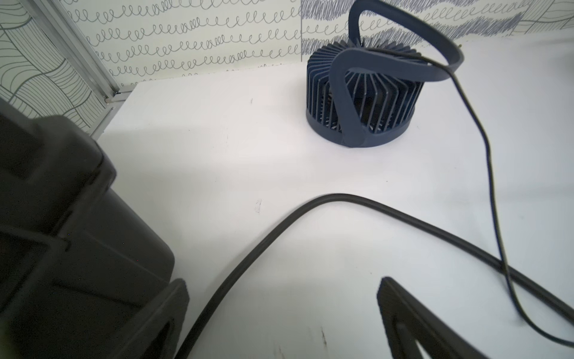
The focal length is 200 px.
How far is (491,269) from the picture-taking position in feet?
0.48

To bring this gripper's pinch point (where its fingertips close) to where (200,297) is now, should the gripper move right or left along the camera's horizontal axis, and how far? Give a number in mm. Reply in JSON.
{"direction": "left", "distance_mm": 63}

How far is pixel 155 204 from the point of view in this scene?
207 mm

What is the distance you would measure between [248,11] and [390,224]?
0.35 m

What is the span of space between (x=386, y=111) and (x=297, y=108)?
0.401 feet

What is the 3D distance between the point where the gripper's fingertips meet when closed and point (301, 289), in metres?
0.06

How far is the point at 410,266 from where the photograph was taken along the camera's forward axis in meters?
0.15

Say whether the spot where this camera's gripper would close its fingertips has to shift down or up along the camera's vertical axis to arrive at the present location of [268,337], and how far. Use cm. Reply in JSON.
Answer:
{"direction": "down", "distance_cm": 5.1}

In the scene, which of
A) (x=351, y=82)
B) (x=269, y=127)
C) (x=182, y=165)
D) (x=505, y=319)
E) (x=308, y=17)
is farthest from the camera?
(x=308, y=17)

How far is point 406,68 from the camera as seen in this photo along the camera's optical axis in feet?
0.51

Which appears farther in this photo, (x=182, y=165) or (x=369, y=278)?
(x=182, y=165)

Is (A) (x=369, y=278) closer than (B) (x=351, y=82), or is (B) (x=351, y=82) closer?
(A) (x=369, y=278)

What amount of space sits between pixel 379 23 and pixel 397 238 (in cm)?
36.7

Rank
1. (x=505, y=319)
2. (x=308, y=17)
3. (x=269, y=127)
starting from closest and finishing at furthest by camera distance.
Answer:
(x=505, y=319) → (x=269, y=127) → (x=308, y=17)

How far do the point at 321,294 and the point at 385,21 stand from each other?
42.7 centimetres

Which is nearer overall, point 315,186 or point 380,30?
point 315,186

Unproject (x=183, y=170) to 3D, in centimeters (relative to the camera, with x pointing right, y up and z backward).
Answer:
(-11.5, 0.4, -23.2)

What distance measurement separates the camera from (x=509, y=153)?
0.21 metres

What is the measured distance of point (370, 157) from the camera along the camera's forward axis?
0.22 metres

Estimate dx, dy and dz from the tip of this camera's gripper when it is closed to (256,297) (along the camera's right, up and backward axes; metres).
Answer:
(-0.020, -0.034, -0.053)

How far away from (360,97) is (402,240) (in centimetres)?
12.3

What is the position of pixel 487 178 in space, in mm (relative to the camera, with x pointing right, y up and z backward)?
(195, -3, -192)

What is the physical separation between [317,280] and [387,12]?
0.28m

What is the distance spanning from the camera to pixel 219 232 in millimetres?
182

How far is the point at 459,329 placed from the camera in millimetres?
128

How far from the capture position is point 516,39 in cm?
36.5

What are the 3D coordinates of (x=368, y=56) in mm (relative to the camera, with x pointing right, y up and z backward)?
(67, 86, -157)
